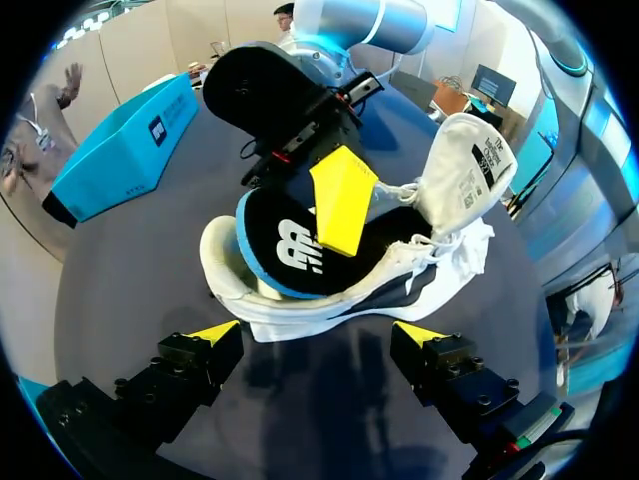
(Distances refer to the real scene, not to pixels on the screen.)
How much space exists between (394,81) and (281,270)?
5.284 feet

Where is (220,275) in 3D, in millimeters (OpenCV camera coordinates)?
(-54, 17, 107)

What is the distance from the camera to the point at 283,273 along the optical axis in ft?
0.331

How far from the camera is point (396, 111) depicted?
43.7 cm

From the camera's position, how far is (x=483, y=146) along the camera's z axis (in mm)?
87

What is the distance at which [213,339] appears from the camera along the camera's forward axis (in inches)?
2.83

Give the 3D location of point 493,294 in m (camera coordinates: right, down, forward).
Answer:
(0.235, 0.067, 0.204)

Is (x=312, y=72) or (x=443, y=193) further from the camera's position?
(x=312, y=72)

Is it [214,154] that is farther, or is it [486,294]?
[214,154]

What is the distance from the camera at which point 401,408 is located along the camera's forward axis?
14.8cm

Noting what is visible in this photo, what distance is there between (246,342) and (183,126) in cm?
51.2

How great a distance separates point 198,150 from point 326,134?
364mm

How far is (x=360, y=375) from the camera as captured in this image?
169 millimetres

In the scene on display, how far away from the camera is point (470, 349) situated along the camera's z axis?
0.065 meters

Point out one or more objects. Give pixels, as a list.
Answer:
- insole (285, 251)

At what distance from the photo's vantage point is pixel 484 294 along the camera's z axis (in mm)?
205

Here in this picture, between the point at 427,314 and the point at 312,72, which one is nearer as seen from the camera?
the point at 312,72

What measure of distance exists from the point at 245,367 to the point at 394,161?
0.360 metres
